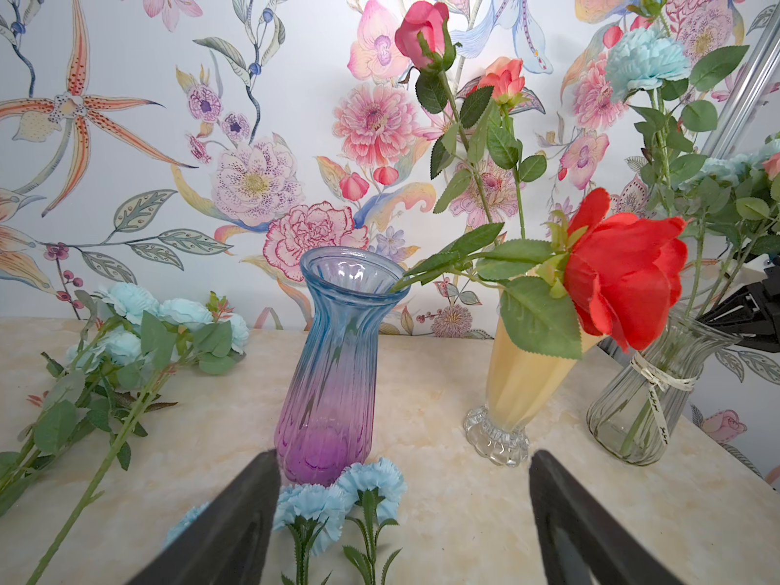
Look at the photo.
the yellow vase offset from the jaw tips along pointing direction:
228mm
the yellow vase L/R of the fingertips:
right
